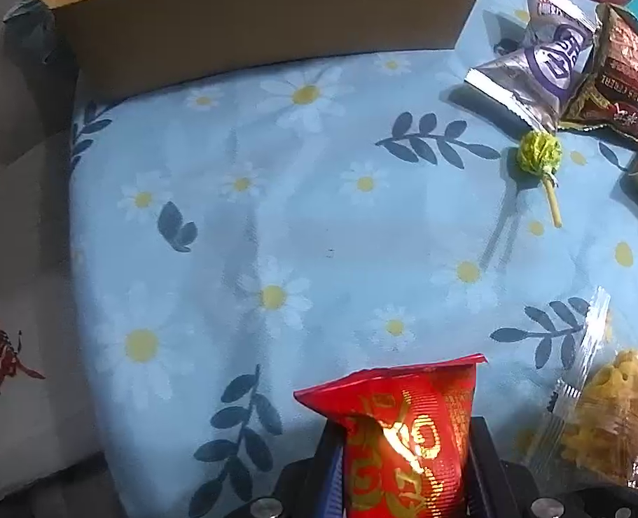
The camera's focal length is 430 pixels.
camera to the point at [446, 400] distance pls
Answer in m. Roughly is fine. Roughly 0.10 meters.
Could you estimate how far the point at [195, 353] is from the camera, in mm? The point at [195, 353] sits about 185 millimeters away.
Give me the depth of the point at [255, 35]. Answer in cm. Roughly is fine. 21 centimeters, roughly.
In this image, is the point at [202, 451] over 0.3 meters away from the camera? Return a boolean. false
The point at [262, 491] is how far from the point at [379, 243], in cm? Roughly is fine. Around 13 centimeters, point to point.
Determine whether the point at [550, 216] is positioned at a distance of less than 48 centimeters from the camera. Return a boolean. true
